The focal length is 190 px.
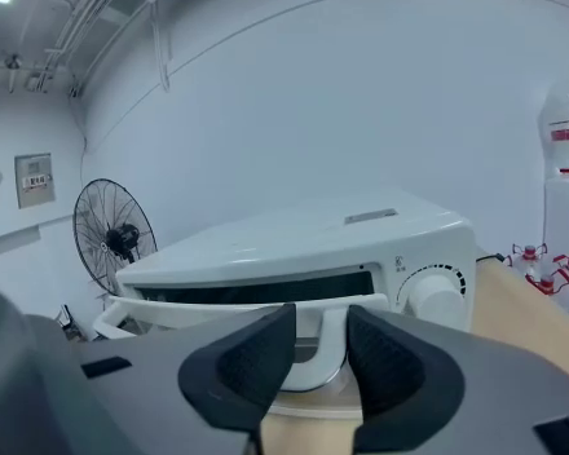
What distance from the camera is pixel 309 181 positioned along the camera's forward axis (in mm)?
1020

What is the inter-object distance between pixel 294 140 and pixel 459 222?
100.1 cm

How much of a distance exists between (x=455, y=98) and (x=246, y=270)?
3.922 feet

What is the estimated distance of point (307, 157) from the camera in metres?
0.986

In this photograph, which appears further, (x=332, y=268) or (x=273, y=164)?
(x=273, y=164)

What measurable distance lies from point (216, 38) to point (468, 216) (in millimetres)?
1929

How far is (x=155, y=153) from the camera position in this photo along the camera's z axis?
4.539 feet

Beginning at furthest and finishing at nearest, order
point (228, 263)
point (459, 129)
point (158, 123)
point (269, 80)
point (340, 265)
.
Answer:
point (158, 123), point (269, 80), point (459, 129), point (228, 263), point (340, 265)

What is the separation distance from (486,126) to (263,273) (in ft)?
4.101

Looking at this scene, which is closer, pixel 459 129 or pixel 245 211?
pixel 459 129

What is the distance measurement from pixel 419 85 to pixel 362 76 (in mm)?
298

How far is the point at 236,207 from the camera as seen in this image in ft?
4.038

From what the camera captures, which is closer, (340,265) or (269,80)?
(340,265)

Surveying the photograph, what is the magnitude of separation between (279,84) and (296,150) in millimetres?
392

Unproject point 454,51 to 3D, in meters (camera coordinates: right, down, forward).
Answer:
(0.846, -0.922, 0.535)

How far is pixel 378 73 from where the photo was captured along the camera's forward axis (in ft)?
2.406

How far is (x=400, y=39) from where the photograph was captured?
2.070ft

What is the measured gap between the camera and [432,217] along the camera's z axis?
0.411ft

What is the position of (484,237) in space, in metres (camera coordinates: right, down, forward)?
(1.104, 0.083, 0.757)

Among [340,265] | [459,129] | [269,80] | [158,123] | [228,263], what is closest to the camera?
[340,265]

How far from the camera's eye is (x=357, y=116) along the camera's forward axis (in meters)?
0.838

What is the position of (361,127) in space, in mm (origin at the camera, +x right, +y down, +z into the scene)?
(373, -501, 846)

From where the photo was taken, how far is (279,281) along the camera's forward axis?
0.157m
